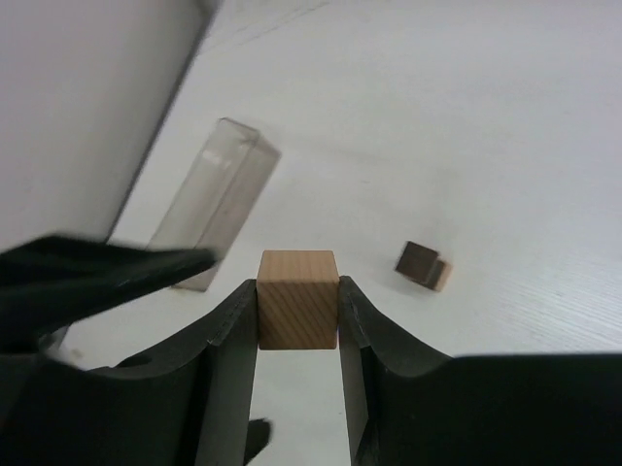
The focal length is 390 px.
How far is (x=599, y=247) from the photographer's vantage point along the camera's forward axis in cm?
35.2

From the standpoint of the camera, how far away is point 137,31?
66.4 centimetres

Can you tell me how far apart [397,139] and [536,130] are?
14.8 cm

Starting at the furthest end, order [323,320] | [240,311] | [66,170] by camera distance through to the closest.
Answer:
[66,170]
[323,320]
[240,311]

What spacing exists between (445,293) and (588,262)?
131 mm

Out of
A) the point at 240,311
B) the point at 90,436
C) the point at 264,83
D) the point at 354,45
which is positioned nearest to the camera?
the point at 90,436

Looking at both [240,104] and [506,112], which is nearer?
[506,112]

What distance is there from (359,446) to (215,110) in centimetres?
60.5

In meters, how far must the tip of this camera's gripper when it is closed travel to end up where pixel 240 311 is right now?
0.044

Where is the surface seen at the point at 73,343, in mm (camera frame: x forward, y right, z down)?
(620, -391, 175)

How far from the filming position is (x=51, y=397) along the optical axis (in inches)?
1.43

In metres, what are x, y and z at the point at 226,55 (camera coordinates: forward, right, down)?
(0.634, -0.143, -0.299)

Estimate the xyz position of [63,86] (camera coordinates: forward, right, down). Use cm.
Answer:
(59.2, -38.9, -23.3)

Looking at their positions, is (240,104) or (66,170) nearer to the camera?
(240,104)

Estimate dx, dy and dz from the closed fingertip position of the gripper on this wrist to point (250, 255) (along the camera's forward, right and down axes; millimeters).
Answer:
(366, -79, 8)

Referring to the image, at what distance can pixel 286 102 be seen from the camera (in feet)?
1.820

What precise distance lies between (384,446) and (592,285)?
37.1 centimetres

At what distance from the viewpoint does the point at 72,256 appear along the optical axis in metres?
0.157

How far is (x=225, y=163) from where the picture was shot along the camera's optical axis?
56.7 centimetres

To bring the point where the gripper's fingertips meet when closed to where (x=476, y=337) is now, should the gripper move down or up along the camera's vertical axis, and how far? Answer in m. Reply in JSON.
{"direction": "down", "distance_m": 0.081}

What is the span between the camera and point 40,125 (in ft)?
1.908

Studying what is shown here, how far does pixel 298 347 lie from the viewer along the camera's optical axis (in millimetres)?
144

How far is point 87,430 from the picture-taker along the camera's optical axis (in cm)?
4.2

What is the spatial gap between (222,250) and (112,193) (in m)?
0.337

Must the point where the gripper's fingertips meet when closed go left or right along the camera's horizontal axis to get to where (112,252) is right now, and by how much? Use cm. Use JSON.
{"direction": "left", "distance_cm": 8.1}

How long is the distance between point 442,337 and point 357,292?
30.4 cm

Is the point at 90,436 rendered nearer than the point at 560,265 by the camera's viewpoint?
Yes
